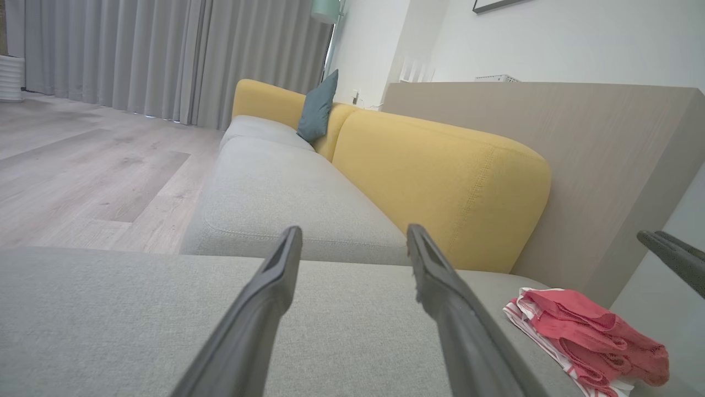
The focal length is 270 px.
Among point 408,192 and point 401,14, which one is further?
point 401,14

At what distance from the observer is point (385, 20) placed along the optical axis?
77.82 inches

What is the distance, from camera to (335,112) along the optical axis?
70.81 inches

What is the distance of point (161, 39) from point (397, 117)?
10.299 feet

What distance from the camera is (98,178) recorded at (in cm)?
129.6

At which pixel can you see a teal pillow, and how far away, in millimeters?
[318,107], 1820 millimeters

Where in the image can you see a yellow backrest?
(441, 176)

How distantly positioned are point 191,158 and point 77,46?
212.0 cm

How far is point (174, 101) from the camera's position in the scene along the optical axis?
3046 millimetres

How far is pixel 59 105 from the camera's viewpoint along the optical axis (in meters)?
2.382

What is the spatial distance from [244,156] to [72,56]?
3.224m

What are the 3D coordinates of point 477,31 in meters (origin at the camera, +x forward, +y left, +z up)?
(1.500, -0.715, 1.022)

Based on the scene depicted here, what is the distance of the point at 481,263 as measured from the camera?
2.491ft

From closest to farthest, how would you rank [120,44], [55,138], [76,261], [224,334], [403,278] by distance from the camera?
[224,334], [76,261], [403,278], [55,138], [120,44]

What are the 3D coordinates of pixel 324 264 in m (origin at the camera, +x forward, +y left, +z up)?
(0.466, 0.049, -0.094)

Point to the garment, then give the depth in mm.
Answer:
[584,337], 341 mm

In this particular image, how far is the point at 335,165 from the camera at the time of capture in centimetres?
157.9

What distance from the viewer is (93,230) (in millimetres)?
929

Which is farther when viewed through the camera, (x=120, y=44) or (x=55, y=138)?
(x=120, y=44)

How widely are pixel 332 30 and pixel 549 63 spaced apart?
3.011 meters
